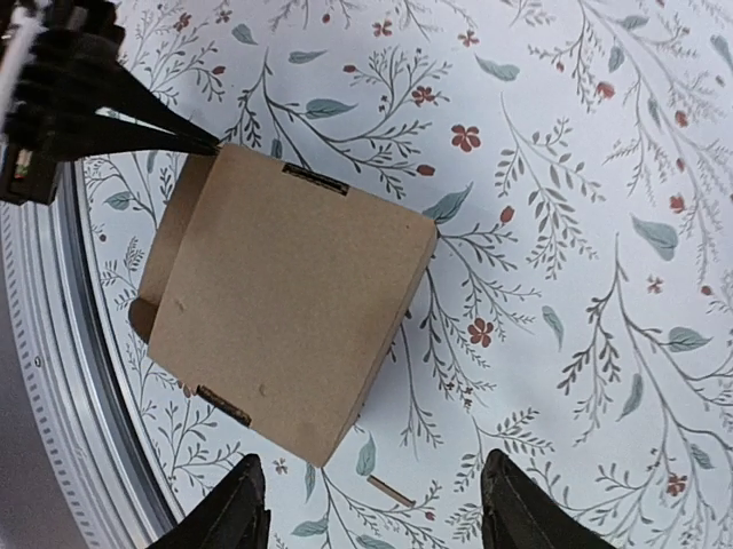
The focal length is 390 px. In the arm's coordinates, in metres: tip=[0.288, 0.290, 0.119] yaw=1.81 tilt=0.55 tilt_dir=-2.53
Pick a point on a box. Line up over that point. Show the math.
Box: at (286, 297)
Where the gripper would land: (417, 386)
Error right in the image ~ -0.044 m
Error up in the image ~ 0.048 m
Image right, in the arm's axes = (cos(yaw), sin(yaw)) = (cos(1.81), sin(1.81)) = (-0.237, 0.972)
Image up, in the arm's axes = (-sin(yaw), cos(yaw)) = (-0.972, -0.237)
Move = error right * image right + error up * image up = -0.044 * (-0.237, 0.972) + 0.048 * (-0.972, -0.237) = (-0.036, -0.054) m
New position = tip + move = (0.288, 0.290) + (-0.036, -0.054) = (0.252, 0.236) m
Length of the move = sqrt((-0.036)**2 + (-0.054)**2) = 0.065 m
Lined up to begin with (within 0.02 m)? 0.065 >= 0.02, so no
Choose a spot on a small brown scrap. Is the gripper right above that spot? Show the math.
Small brown scrap: at (389, 490)
Where the gripper would land: (417, 386)
Error right in the image ~ -0.015 m
Error up in the image ~ -0.063 m
Image right, in the arm's axes = (cos(yaw), sin(yaw)) = (cos(1.81), sin(1.81)) = (-0.237, 0.972)
Image up, in the arm's axes = (-sin(yaw), cos(yaw)) = (-0.972, -0.237)
Move = error right * image right + error up * image up = -0.015 * (-0.237, 0.972) + (-0.063) * (-0.972, -0.237) = (0.065, 0.000) m
New position = tip + move = (0.288, 0.290) + (0.065, 0.000) = (0.353, 0.290) m
Length of the move = sqrt(0.065**2 + 0.000**2) = 0.065 m
Lined up (within 0.02 m)? 0.065 >= 0.02, so no
